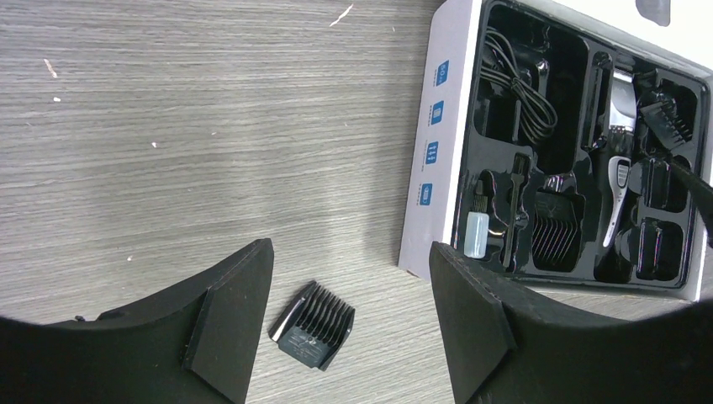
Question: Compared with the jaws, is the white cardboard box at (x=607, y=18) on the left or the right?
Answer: Should be right.

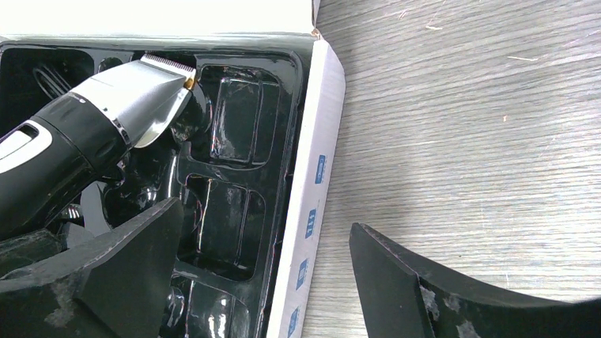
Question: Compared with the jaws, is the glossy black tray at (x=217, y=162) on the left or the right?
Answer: Should be left.

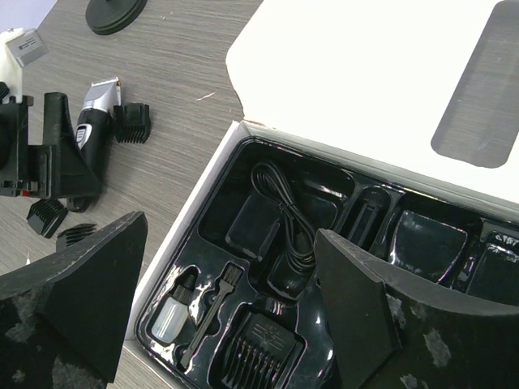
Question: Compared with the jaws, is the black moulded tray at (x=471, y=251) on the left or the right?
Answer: Should be right.

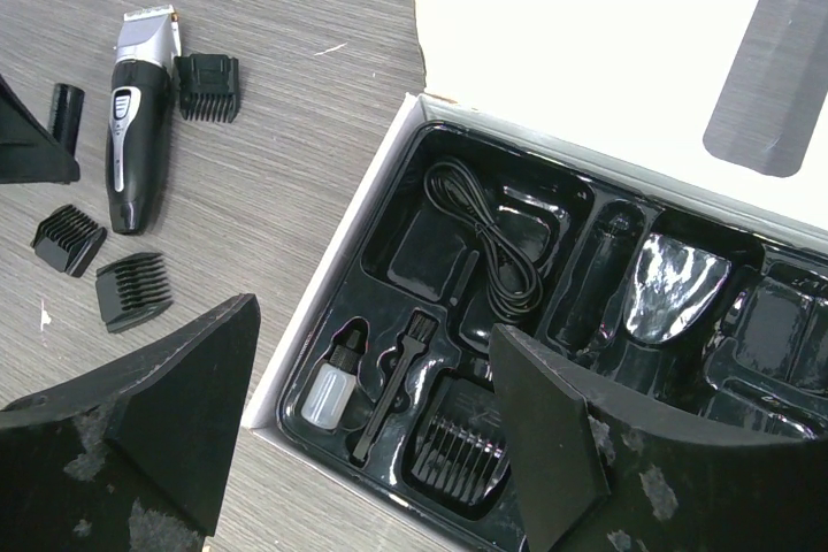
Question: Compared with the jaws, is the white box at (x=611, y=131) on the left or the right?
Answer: Should be right.

